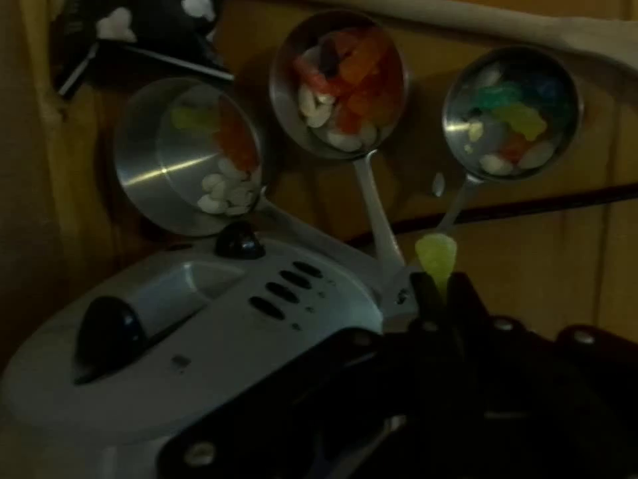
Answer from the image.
The segment joining the point at x=580, y=34 and the spoon at pixel x=589, y=35 has a length of 0.004 m.
The direct distance between the cup handle at pixel x=458, y=202 and the point at x=500, y=84 works out to 0.060 m.
The distance separating the point at x=233, y=271 and the point at x=612, y=201 is roughly 0.188 m.
The depth at the spoon at pixel x=589, y=35 is 0.212 m.
The cup handle at pixel x=458, y=202 sits 0.227 m from the camera.
The point at x=233, y=271 is at a depth of 0.223 m.
Depth-wise, of the point at x=612, y=201 and the point at x=46, y=187, the nearer is the point at x=612, y=201.
As the crow flies, the point at x=261, y=200 to the point at x=260, y=169 is 0.016 m.
